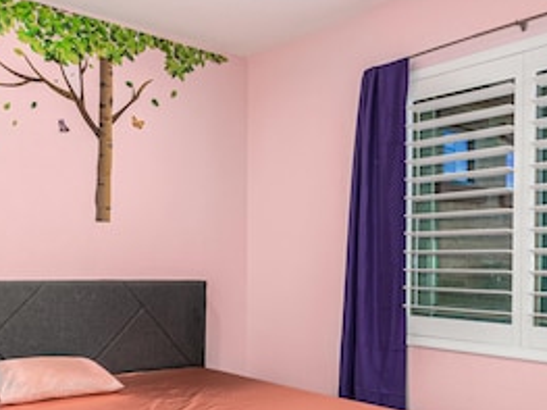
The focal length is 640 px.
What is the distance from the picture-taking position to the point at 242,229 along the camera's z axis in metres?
4.88

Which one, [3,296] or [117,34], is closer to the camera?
[3,296]

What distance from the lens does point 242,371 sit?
4.79 m

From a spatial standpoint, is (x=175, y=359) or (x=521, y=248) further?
(x=175, y=359)

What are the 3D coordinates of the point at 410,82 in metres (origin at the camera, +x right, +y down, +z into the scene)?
(0.78, -0.70, 3.81)

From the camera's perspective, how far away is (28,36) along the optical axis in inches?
150

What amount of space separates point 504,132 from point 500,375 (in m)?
1.25

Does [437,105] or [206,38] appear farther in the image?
[206,38]

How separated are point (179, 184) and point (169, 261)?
0.55 meters

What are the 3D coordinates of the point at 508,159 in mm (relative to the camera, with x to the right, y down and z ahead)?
(1198, -223, 3375)

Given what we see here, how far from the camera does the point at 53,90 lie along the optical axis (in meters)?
3.89

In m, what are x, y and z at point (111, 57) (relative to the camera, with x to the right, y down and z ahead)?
(-1.06, -0.95, 4.18)

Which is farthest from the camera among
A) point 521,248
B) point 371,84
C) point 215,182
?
point 215,182

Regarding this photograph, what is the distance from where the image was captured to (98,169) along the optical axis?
13.4ft

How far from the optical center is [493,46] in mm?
3442

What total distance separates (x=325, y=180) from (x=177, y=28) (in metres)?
1.42

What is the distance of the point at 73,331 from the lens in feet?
12.3

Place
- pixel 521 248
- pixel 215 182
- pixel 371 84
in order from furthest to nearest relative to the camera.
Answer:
pixel 215 182 → pixel 371 84 → pixel 521 248

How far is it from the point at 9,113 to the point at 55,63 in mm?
442

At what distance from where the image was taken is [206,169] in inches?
184

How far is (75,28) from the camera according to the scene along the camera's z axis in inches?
158

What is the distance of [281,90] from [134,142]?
45.3 inches

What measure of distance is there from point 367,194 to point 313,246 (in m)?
0.68
